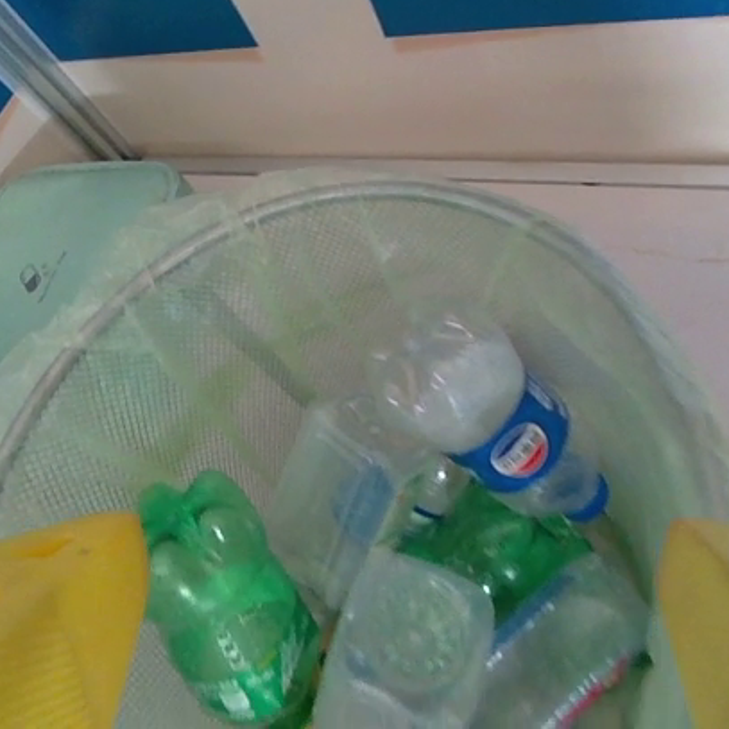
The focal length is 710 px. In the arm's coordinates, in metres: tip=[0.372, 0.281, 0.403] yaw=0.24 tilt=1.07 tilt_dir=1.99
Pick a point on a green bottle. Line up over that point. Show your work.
Green bottle: at (507, 550)
Where the gripper would land: (588, 694)
Gap right in the image ≈ -0.031 m
Gap up in the image ≈ 0.064 m
Image right, in the arm's axes = (cos(yaw), sin(yaw)) = (cos(0.24), sin(0.24)) = (0.971, 0.238)
Image up, in the arm's axes = (-sin(yaw), cos(yaw)) = (-0.238, 0.971)
Move = gap right × image right + gap up × image up = -0.031 × (0.971, 0.238) + 0.064 × (-0.238, 0.971) = (-0.045, 0.055) m
Goal = tip + move = (0.372, 0.281) + (-0.045, 0.055) = (0.327, 0.336) m
Distance to move = √((-0.045)² + 0.055²) = 0.071 m
Already lined up (within 0.02 m)? 0.071 ≥ 0.02, so no
